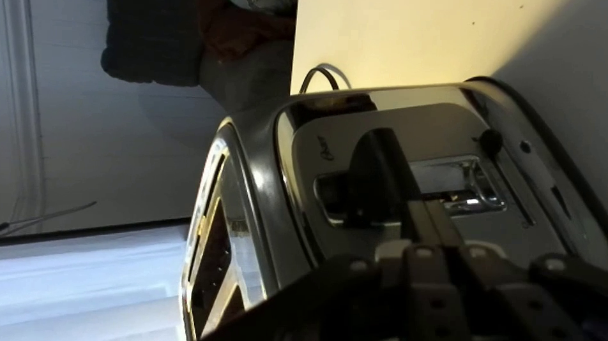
**Question:** Give me the depth of the spot at pixel column 539, row 2.
**Answer:** Roughly 10.8 inches

**Question:** Let me know the depth of the spot at pixel column 488, row 231.
**Answer:** Roughly 8.5 inches

**Question:** Estimate how far the spot at pixel column 211, row 193 lies from the spot at pixel column 22, row 16 in the physical scene.
**Answer:** Roughly 66.5 inches

**Question:** Which one is farther, camera-wise: the spot at pixel column 22, row 16 or the spot at pixel column 211, row 193?
**Answer:** The spot at pixel column 22, row 16

**Question:** Camera distance of the spot at pixel column 196, row 269?
**Answer:** Roughly 12.9 inches

**Question:** Find the distance between the spot at pixel column 313, row 2 and the camera.
**Answer:** Roughly 22.7 inches

**Question:** Are the camera and the spot at pixel column 124, row 104 separated by more than 150 inches? Return a boolean.
**Answer:** False

**Question:** What is the direct line distance between the spot at pixel column 488, row 231 and the spot at pixel column 539, row 2?
**Answer:** Roughly 6.0 inches

